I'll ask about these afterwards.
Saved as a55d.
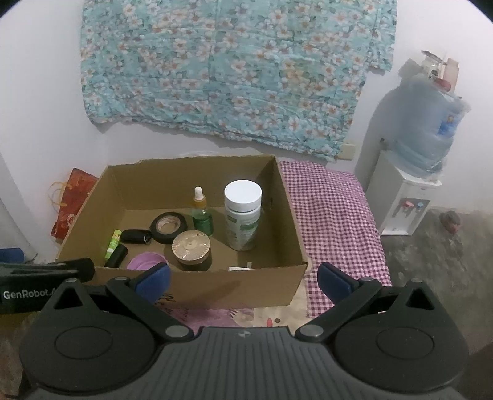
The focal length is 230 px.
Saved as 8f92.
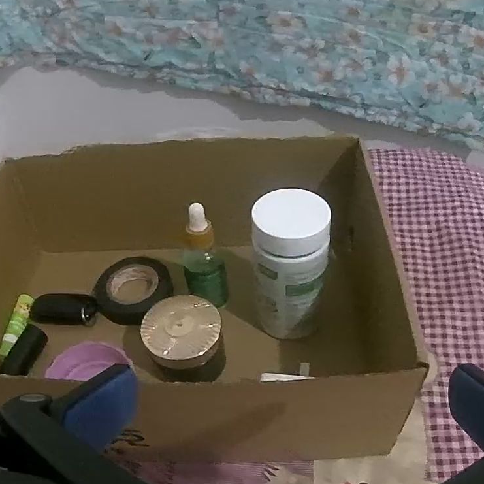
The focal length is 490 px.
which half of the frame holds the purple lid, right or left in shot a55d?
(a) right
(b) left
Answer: b
